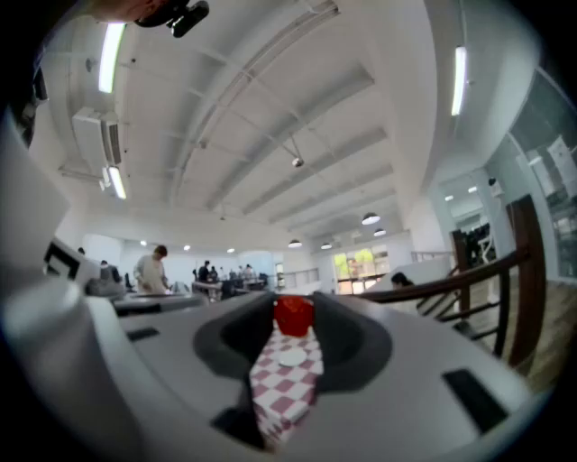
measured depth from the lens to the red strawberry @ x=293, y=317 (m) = 0.10
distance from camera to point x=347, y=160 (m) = 3.19
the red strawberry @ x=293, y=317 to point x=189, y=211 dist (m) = 5.29
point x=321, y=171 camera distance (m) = 3.58
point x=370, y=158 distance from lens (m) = 3.10
